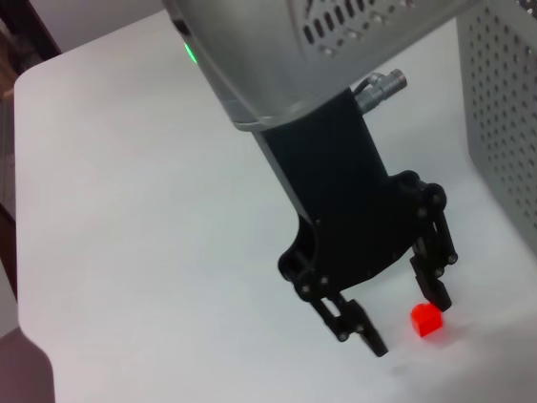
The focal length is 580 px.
> please estimate depth for the small red block
(in centimeters)
33.6 centimeters.
> Tell me if the small red block would slide into a 3 centimeters opening without touching the sides. Yes or no?
Yes.
